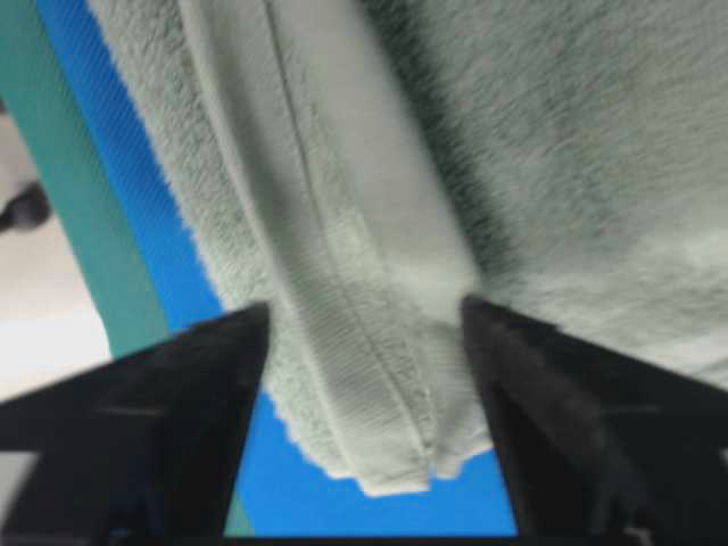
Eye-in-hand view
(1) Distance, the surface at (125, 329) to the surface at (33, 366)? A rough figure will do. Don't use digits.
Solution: Forty-three millimetres.
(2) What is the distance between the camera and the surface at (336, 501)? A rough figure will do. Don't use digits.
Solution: Two hundred thirty-eight millimetres.
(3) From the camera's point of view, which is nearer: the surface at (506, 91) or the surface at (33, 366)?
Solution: The surface at (506, 91).
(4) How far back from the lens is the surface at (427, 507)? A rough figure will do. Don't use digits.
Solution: Two hundred thirty-five millimetres.
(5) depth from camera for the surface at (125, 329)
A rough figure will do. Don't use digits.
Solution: Two hundred eleven millimetres.
